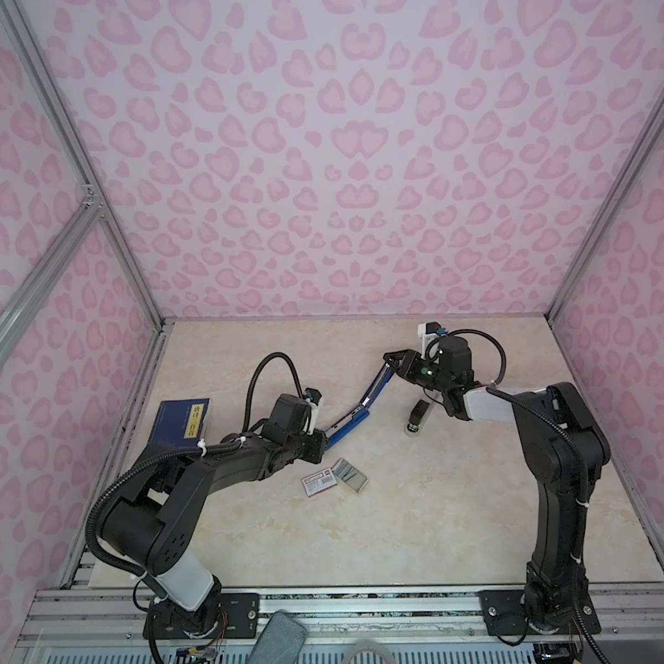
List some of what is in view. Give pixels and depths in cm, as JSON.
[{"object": "silver staple tray", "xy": [342, 468], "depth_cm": 92.7}, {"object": "red white staple box", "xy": [315, 483], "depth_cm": 89.9}, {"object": "grey cloth pad", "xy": [281, 630], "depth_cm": 70.5}, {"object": "aluminium front rail", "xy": [661, 612], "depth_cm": 76.3}]
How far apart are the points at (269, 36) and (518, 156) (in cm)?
56.7
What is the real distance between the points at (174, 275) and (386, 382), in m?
0.65
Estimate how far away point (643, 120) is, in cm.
85.4
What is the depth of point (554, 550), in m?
0.62
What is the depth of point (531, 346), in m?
1.19
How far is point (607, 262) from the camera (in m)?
1.04
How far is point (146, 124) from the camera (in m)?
0.85
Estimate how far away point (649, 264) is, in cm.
91.0
